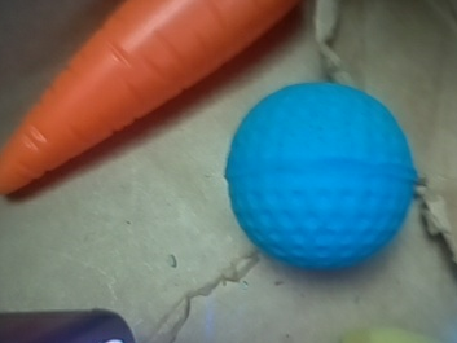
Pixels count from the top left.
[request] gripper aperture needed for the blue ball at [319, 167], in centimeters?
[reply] ~3.7 centimeters
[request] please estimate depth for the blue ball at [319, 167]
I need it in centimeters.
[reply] ~7.5 centimeters
